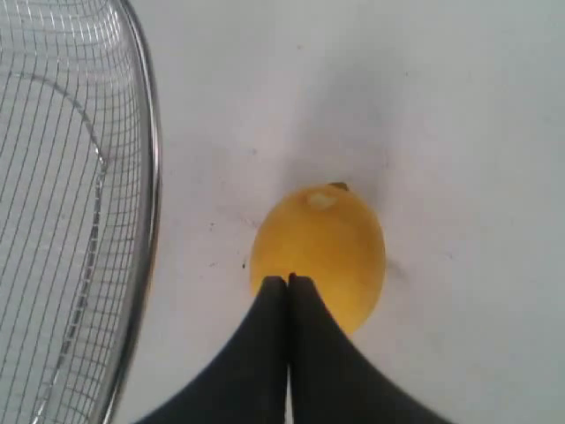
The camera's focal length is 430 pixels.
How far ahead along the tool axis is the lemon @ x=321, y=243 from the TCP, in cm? Still 4 cm.
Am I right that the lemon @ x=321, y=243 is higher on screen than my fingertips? Yep.
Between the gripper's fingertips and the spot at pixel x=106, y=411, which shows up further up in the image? In the image, the gripper's fingertips appear further up.
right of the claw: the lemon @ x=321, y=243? Yep
